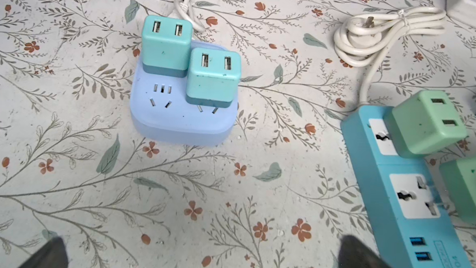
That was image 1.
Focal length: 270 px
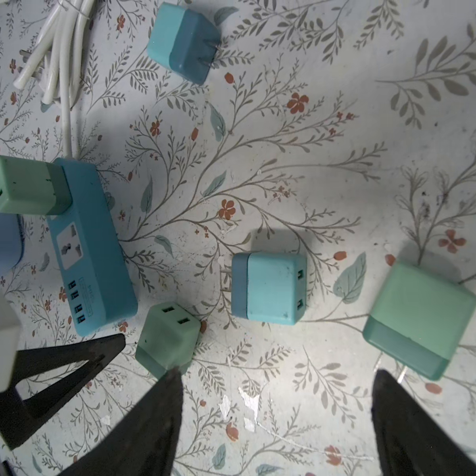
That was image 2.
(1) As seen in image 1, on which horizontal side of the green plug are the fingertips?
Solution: Left.
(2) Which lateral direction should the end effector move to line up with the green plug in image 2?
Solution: Left.
